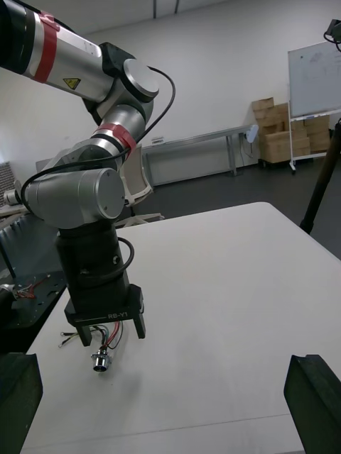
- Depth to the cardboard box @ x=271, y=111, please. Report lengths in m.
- ~4.743 metres.
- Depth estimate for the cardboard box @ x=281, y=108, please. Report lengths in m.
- ~4.682 metres.
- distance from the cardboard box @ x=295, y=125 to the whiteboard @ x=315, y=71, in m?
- ~0.799 metres.
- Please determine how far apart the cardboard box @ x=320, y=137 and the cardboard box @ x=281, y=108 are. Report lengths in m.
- ~0.799 metres.
